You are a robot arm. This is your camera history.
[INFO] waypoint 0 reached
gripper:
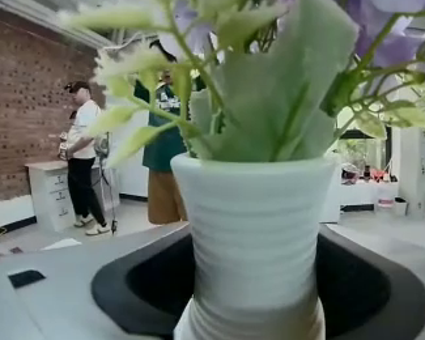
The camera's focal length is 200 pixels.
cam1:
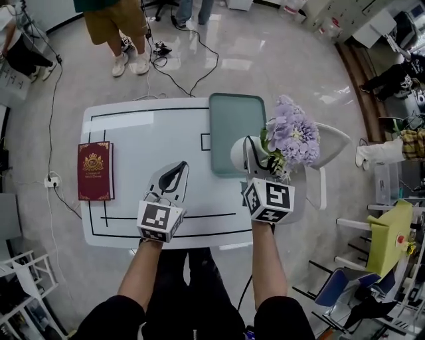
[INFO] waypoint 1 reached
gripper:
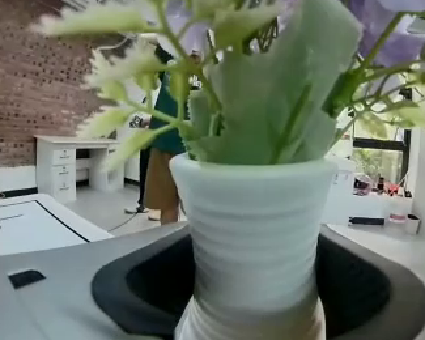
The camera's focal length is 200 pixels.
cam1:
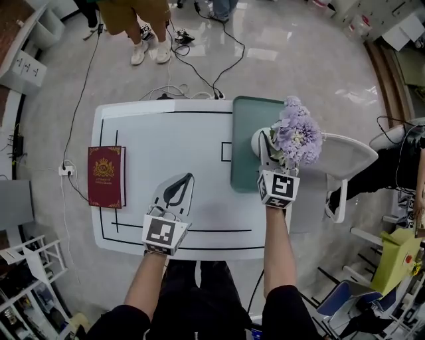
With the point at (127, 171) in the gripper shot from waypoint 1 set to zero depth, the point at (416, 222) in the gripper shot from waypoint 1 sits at -1.72 m.
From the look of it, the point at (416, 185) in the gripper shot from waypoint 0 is 1.53 m from the camera.
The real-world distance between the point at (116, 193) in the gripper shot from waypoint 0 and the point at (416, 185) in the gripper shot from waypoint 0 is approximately 4.05 m.
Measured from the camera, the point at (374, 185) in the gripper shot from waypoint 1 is 2.00 m away.
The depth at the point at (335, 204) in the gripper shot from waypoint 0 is 1.96 m.
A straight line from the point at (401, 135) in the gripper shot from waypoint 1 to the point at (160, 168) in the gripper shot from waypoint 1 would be 2.92 m long.
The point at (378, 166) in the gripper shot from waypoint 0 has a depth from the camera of 2.24 m.
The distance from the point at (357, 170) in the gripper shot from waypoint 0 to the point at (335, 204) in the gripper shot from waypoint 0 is 0.71 m.
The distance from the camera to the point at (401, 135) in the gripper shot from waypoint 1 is 1.85 m.
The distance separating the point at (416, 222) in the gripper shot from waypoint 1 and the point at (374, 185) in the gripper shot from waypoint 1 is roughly 0.70 m.
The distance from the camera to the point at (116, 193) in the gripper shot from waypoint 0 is 3.06 m.
